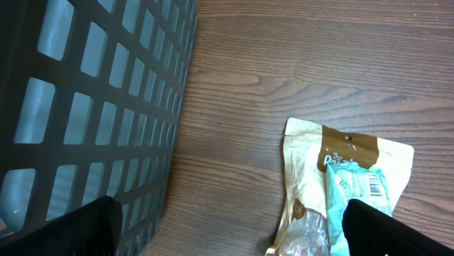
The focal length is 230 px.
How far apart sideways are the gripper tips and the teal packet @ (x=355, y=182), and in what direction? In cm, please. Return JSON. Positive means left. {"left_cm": -13.8}
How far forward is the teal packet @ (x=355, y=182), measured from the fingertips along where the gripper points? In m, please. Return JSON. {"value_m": 0.126}
